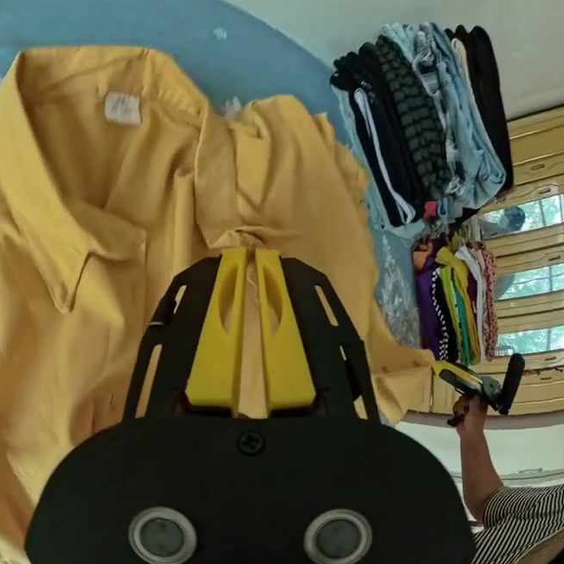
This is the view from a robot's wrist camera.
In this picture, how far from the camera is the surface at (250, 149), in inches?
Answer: 10.3 inches or so.
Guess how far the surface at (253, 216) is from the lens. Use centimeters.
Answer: 27.5 centimeters.
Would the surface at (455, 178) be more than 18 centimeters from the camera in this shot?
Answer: yes
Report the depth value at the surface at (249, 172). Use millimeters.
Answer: The surface at (249, 172) sits about 267 millimeters away.
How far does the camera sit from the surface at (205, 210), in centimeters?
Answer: About 23.0 centimeters.
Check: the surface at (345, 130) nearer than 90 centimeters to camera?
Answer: yes
